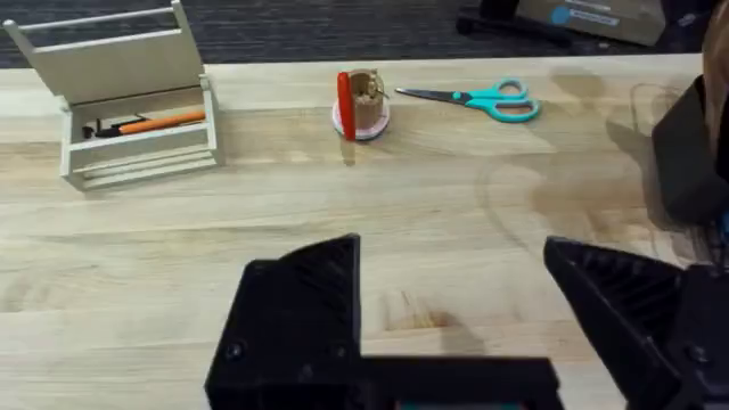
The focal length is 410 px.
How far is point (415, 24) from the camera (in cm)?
192.6
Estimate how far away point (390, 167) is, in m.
0.564
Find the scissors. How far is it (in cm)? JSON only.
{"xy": [490, 100], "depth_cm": 60.5}
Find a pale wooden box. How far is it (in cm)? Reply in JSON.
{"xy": [122, 75], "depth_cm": 52.2}
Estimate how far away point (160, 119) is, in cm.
56.2
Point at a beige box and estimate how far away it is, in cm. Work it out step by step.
Position in the image: (629, 21)
Edges: (547, 22), (665, 22)
Size in pixels = 665 − 547 = 118 px
Real size ≈ 49.8 cm
Depth = focal length × real size / size in pixels = 410 × 49.8 / 118 = 173.0 cm
